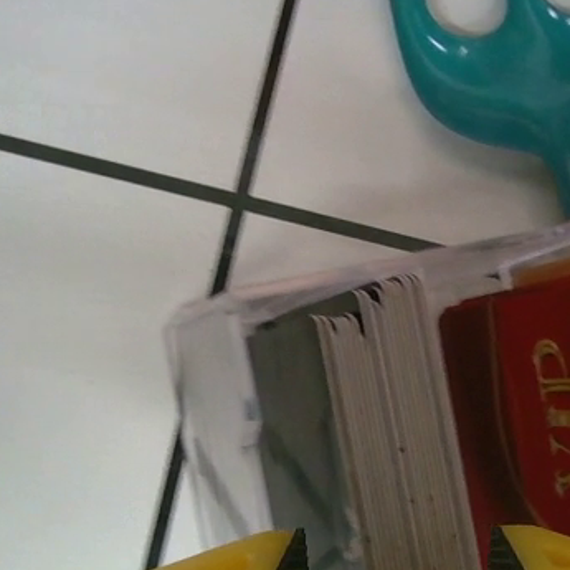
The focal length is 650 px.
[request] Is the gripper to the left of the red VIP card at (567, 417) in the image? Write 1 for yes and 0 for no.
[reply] 1
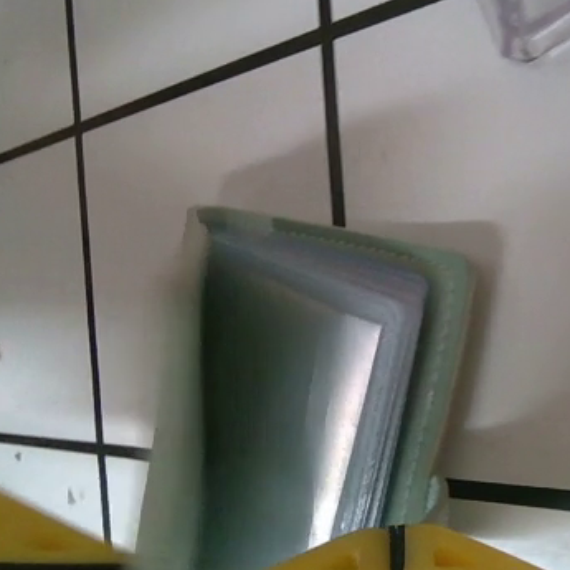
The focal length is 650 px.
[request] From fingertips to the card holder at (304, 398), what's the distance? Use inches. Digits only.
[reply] 2.0
